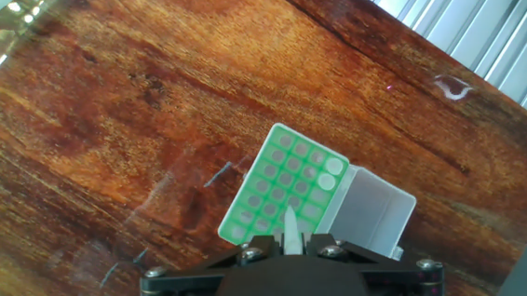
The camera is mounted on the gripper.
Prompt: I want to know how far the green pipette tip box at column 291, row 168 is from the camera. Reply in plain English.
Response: The picture puts the green pipette tip box at column 291, row 168 at a depth of 16.2 inches.

